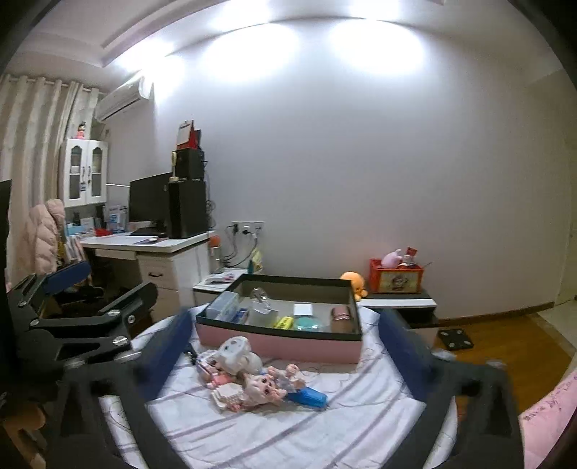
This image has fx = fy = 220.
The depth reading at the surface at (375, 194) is 1327 millimetres.
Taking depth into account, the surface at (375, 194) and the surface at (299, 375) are 1297 millimetres apart.
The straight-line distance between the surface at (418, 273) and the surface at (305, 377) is 1181 millimetres.
